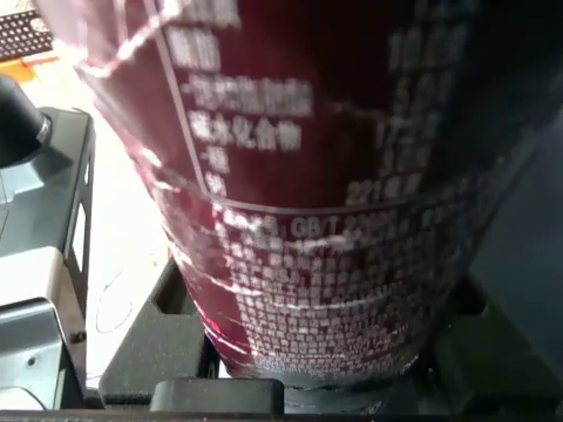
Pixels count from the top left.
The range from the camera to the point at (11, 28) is 61 cm.
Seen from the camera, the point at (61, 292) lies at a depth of 33 cm.
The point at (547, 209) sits 21 cm from the camera.
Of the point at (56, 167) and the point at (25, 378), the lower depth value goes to the point at (25, 378).
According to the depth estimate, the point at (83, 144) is 43 cm from the camera.
